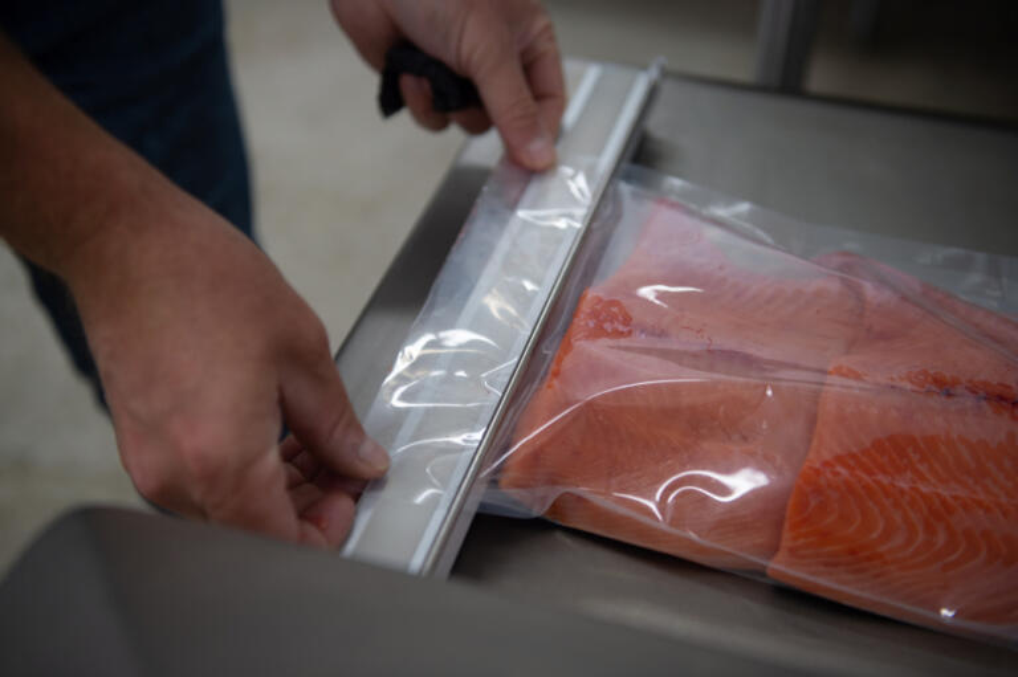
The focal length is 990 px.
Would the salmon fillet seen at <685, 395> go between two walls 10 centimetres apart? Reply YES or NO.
NO.

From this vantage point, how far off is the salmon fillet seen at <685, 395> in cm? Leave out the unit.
57.9

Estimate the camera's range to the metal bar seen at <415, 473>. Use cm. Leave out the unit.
55.6

